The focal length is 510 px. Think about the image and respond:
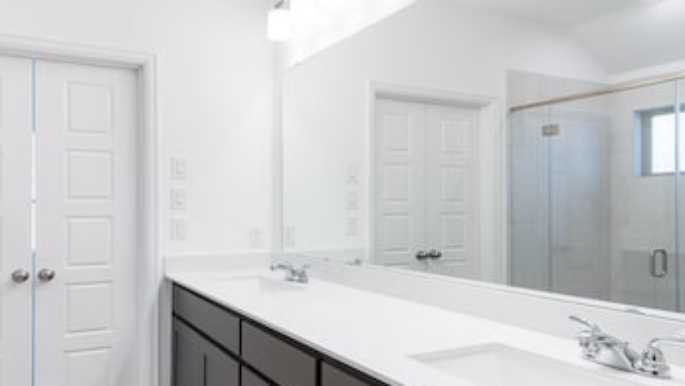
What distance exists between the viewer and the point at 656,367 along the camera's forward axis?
118 cm

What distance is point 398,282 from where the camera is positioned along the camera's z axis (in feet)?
6.82

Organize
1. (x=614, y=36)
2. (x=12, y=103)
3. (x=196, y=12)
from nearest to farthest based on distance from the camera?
(x=614, y=36), (x=12, y=103), (x=196, y=12)

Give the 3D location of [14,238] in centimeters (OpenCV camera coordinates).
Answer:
(-158, 22, 220)

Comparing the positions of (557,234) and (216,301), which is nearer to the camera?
(557,234)

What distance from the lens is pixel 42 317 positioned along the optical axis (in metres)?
2.26

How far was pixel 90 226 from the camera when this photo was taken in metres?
2.41

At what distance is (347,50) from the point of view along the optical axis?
2385 mm

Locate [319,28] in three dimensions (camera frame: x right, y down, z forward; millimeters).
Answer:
(-138, -811, 2580)

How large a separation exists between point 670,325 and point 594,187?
1.27 feet

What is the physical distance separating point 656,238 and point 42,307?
7.95ft

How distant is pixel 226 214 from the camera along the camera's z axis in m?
2.69

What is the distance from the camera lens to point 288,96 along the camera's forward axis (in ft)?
9.19

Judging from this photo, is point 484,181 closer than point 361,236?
Yes

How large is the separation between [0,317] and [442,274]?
2011mm

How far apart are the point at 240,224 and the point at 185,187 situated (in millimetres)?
376

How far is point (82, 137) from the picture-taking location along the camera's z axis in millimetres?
2403

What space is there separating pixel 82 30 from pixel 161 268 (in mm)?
1236

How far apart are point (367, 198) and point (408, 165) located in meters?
0.27

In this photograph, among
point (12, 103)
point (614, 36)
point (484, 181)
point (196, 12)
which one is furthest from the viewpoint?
point (196, 12)

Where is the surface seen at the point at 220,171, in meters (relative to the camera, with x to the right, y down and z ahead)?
(-0.67, -0.12, 2.68)

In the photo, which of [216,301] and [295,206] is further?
[295,206]

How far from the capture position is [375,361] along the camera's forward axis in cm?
117
